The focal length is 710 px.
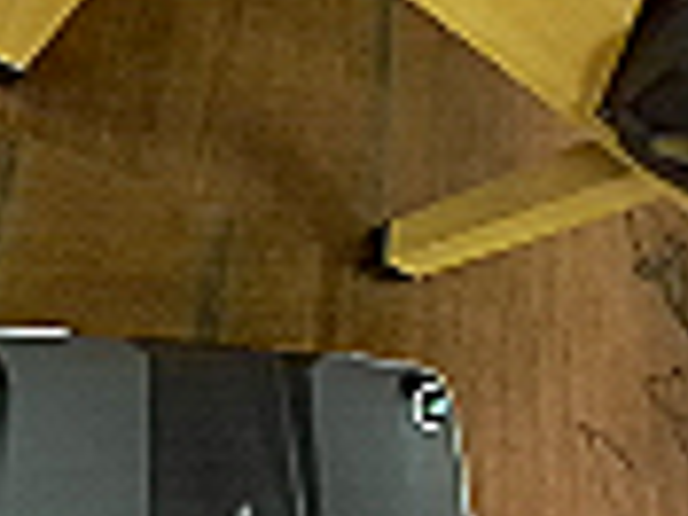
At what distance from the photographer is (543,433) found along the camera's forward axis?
1.44 metres

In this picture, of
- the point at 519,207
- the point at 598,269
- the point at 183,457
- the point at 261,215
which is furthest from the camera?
the point at 598,269

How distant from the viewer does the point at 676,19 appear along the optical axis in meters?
0.37

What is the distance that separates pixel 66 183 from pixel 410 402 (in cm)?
52.6

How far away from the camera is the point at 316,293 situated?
1159 millimetres

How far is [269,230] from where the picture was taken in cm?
112.7

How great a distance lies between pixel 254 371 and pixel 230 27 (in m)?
0.64

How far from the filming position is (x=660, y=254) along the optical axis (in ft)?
6.35

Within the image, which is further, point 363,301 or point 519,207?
point 363,301

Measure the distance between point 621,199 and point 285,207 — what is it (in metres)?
0.52

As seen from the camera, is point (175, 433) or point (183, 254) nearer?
point (175, 433)

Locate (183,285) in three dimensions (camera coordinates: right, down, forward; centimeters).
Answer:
(-22.7, 3.9, 101.2)

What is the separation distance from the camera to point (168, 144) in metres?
1.04

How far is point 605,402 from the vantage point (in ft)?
5.25

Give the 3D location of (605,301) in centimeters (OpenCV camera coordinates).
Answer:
(62.8, 10.3, 169.6)

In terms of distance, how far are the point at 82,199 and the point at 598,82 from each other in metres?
0.71

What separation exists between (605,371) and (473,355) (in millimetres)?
457

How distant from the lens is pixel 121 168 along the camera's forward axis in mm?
988

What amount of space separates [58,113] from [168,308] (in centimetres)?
30.0

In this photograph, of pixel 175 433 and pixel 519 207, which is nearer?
pixel 175 433

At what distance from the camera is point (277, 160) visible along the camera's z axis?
1.17 m

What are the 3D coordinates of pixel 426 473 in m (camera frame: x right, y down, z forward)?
(0.097, 0.255, 0.845)

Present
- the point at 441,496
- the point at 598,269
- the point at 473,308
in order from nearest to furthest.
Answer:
the point at 441,496 < the point at 473,308 < the point at 598,269
